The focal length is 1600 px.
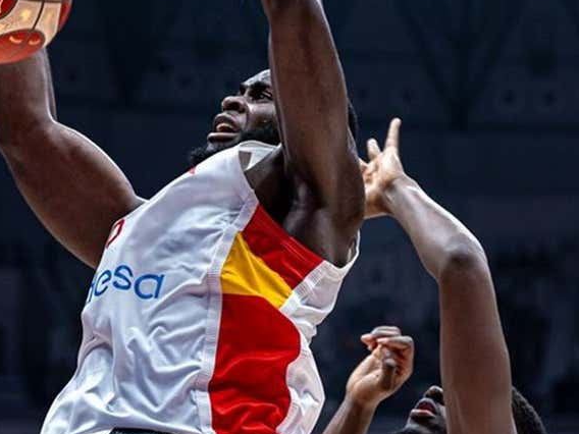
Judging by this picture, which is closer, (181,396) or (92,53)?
(181,396)

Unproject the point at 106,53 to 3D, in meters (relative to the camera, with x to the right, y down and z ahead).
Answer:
(-2.66, -2.38, 23.20)

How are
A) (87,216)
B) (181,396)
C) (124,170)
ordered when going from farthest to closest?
(124,170) > (87,216) > (181,396)

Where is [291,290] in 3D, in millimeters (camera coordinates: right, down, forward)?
(3, 138, 2990)

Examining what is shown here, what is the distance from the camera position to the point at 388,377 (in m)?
4.22

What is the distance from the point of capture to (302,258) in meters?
3.01

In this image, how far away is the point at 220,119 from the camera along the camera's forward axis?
341cm

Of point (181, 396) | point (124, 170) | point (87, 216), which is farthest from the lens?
point (124, 170)

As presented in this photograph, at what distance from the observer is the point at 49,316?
2214 cm

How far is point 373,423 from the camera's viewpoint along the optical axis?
1993 centimetres

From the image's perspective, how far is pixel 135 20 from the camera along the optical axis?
22.7 meters

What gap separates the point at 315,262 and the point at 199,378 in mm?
338

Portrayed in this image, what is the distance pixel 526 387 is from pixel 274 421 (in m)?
18.7

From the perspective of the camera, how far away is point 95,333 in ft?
9.77

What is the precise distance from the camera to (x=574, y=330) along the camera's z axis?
898 inches

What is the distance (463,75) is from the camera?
23842 mm

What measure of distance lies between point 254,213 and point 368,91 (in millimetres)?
21011

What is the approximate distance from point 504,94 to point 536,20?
121cm

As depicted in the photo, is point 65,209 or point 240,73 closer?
point 65,209

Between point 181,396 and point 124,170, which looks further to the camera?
point 124,170

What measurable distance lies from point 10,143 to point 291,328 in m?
0.85

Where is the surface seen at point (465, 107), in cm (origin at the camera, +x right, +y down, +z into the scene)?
(264, -164, 2395)

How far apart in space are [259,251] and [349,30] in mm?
21082
